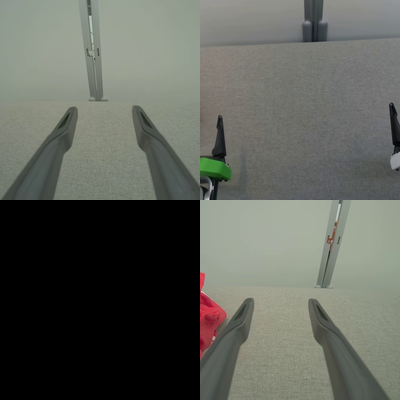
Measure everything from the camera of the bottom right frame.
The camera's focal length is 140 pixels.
quick q: the spot at pixel (216, 262) farther from cam than the spot at pixel (357, 267)? -> No.
quick q: the spot at pixel (204, 238) farther from cam than the spot at pixel (292, 313)? -> Yes.
quick q: the spot at pixel (327, 354) farther from cam than the spot at pixel (331, 223)? -> No.
Can you tell if the spot at pixel (277, 260) is more than 47 centimetres away from the camera? -> Yes.
Distance of the spot at pixel (357, 267) relative to the spot at pixel (292, 313)? Report lengths in centimetres. No need to be exact. Number only. -> 57
